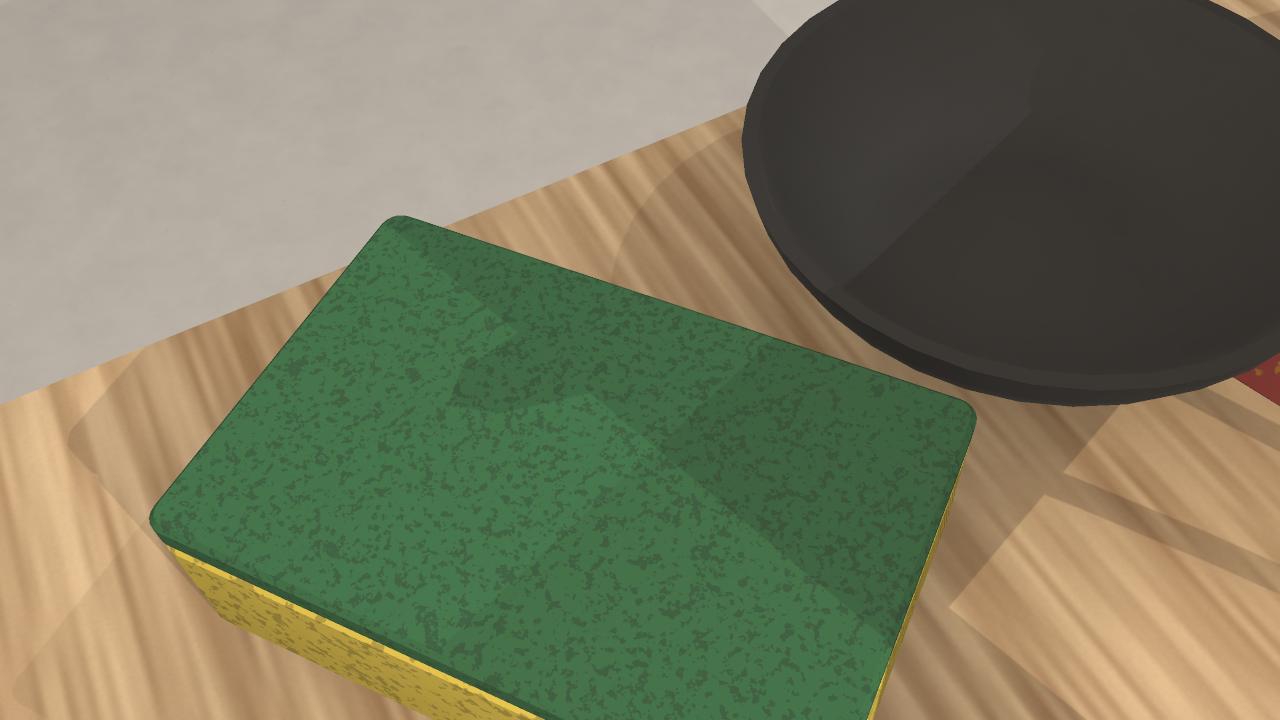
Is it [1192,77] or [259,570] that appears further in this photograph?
[1192,77]

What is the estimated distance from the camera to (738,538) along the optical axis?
17.4 cm

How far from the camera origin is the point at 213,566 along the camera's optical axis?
0.595 ft

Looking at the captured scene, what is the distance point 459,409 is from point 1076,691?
0.11m

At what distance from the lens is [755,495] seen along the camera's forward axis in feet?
0.58

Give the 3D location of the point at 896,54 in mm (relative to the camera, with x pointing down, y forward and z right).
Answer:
(-67, 261, 56)

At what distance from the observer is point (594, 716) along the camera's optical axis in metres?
0.16

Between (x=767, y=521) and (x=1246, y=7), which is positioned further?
(x=1246, y=7)

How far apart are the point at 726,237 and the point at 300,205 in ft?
4.39

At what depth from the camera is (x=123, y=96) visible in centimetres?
165.4

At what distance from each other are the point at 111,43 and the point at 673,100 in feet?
2.71

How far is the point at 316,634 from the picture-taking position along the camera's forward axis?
0.18m

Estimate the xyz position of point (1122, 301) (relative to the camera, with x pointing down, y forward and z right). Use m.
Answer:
(-0.011, 0.234, 0.094)

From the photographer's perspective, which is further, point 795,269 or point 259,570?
point 795,269

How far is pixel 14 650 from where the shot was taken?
0.677 ft

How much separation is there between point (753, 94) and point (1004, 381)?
79 millimetres

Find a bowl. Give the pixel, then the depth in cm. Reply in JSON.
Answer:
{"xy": [1031, 189], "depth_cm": 25.3}

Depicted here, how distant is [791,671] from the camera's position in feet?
0.53
